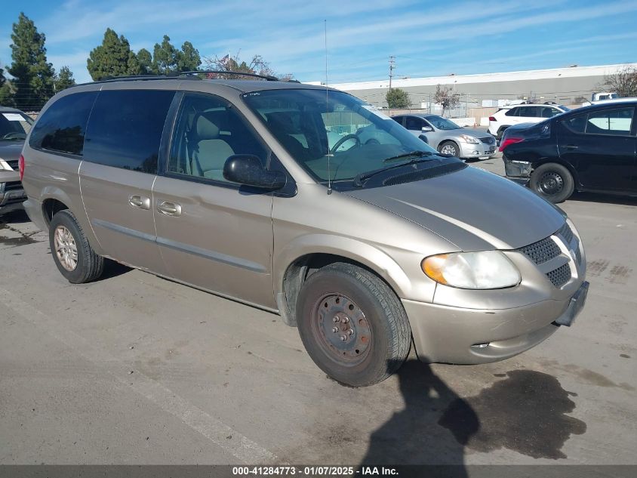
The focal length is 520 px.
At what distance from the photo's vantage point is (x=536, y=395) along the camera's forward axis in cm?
318

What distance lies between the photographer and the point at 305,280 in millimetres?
3543

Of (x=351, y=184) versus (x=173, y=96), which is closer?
(x=351, y=184)

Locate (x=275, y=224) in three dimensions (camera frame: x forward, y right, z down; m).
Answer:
(3.38, -0.28, -0.09)

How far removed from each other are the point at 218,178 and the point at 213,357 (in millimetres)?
1286

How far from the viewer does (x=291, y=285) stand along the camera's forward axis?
11.6 feet

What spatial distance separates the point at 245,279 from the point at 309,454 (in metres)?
1.35

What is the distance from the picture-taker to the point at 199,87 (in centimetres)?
396

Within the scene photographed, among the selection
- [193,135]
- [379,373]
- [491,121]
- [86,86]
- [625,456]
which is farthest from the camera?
[491,121]

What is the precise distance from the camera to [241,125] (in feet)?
12.1

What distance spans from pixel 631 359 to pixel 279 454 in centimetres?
250

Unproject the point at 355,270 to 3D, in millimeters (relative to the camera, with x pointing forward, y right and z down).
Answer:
(3099, 221, 188)

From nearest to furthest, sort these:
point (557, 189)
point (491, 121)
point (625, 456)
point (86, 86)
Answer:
point (625, 456), point (86, 86), point (557, 189), point (491, 121)

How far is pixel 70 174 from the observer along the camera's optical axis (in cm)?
478

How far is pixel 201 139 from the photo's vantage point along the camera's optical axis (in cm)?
392

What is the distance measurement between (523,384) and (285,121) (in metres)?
2.39

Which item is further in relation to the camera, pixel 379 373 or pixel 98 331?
pixel 98 331

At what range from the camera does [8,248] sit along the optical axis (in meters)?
6.93

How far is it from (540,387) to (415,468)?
45.2 inches

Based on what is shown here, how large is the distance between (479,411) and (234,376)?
1.57 m

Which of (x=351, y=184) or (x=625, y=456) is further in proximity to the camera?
(x=351, y=184)

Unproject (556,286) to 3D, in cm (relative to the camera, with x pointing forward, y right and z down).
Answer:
(301, 137, 27)

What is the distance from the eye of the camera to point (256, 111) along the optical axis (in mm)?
3672
